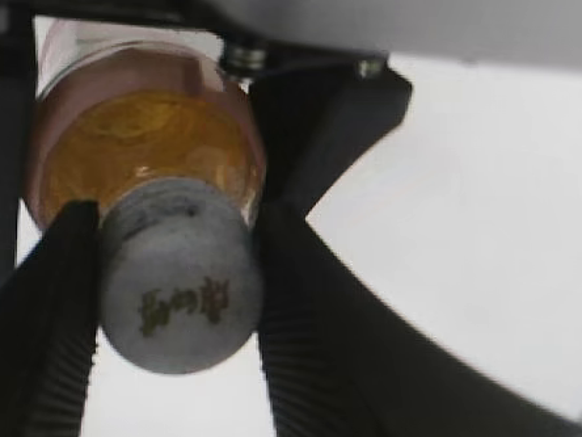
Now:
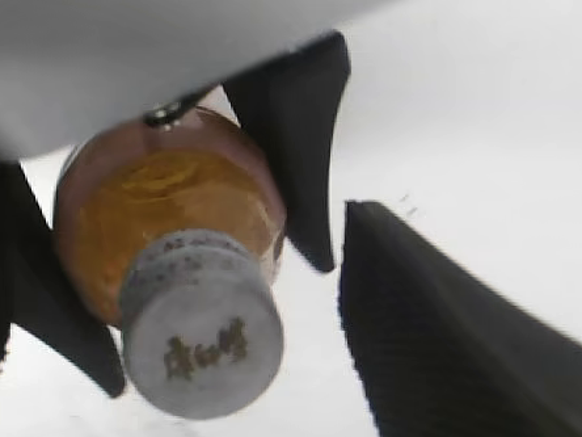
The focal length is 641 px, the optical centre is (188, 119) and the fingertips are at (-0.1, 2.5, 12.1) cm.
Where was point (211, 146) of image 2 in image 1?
[237, 118]
